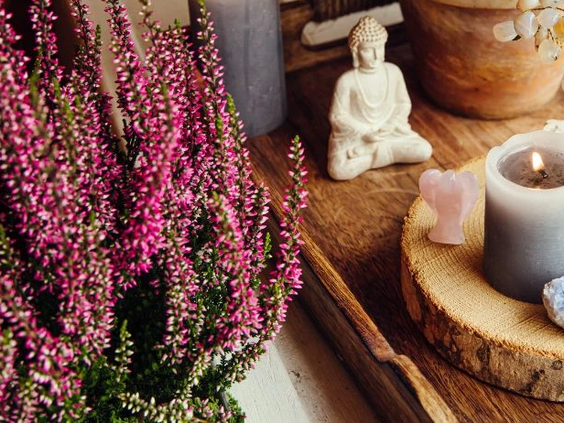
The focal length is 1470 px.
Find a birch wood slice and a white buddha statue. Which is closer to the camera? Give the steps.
Birch wood slice: pixel (544, 344), depth ≈ 83.6 cm
White buddha statue: pixel (371, 111), depth ≈ 99.2 cm
Compare the depths: 83.6 < 99.2
Closer to the camera: birch wood slice
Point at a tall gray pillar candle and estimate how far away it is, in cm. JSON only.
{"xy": [244, 34], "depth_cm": 99.8}
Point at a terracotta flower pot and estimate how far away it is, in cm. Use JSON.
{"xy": [470, 35], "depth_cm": 99.8}
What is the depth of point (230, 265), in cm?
77.9
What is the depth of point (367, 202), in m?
0.987
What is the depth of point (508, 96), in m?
1.040
